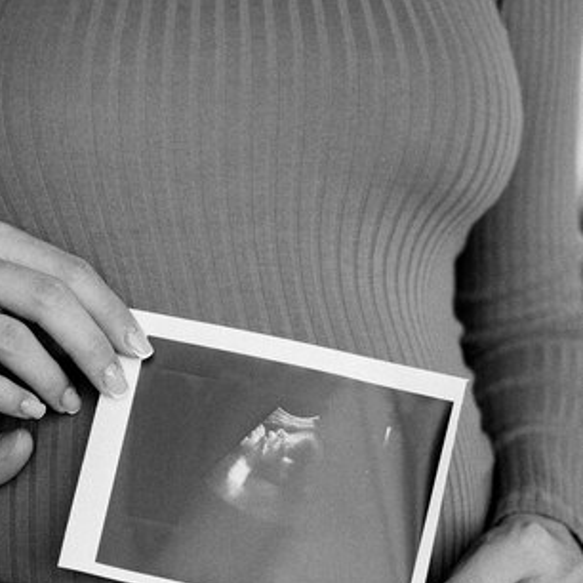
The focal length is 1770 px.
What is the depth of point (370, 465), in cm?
54.6
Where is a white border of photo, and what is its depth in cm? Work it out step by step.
Location: (258, 349)
Edge pixels: (79, 482), (456, 425)
Size in pixels = √((456 − 79)² + (482 − 425)²) = 381 px
Physical size ≈ 11.6 cm
Distance = focal length × physical size ÷ size in pixels = 1770 × 11.6 ÷ 381 = 53.9 cm
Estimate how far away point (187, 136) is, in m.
0.558
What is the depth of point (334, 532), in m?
0.547
